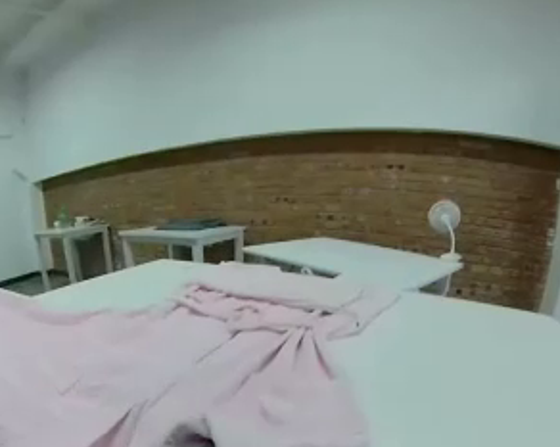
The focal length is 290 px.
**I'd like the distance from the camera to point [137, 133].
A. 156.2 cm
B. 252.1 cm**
B

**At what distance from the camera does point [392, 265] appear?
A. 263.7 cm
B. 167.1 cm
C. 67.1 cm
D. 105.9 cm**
D

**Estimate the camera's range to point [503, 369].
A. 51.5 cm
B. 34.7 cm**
B

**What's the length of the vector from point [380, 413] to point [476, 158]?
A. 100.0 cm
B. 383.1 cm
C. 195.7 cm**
C

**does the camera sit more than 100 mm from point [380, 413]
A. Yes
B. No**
A

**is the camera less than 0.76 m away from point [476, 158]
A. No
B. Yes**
A

